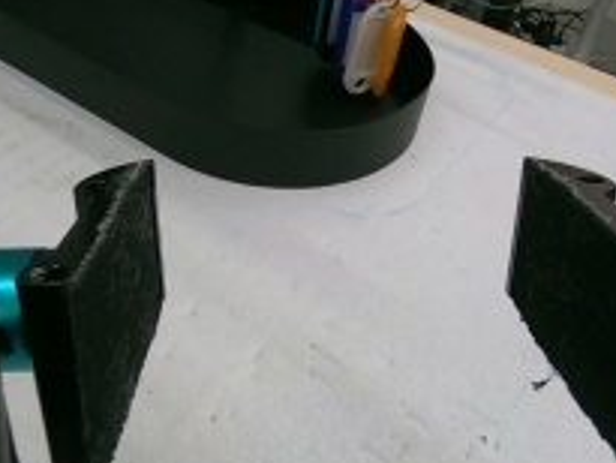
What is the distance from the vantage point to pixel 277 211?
0.882ft

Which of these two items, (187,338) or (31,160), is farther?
(31,160)

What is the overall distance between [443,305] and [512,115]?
0.153 meters

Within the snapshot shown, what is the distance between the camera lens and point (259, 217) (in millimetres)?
264

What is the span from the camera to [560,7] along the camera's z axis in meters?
2.227

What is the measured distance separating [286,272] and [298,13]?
0.664ft

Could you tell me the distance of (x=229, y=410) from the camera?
198 millimetres

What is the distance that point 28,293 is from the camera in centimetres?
7.4

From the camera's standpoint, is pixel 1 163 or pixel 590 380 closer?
pixel 590 380

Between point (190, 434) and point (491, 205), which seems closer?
point (190, 434)

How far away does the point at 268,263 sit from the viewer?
0.247 m

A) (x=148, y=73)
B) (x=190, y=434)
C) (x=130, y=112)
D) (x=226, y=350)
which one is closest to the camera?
(x=190, y=434)

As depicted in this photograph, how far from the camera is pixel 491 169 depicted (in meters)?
0.312

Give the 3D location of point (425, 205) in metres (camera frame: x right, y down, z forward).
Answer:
(0.050, -0.011, 0.285)

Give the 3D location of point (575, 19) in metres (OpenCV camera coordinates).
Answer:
(0.779, -0.618, 1.938)

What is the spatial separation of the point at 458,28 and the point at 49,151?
31.2 centimetres

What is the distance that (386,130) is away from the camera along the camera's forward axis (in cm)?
28.2

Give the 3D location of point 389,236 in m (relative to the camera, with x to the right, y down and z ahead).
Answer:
(0.033, 0.002, 0.267)

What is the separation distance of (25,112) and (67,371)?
0.823 feet

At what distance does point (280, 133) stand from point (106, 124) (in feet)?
0.295

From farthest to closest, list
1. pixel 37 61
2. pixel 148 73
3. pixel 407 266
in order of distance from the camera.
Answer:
pixel 148 73
pixel 37 61
pixel 407 266

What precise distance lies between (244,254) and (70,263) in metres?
0.170

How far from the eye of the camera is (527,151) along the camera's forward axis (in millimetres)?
328
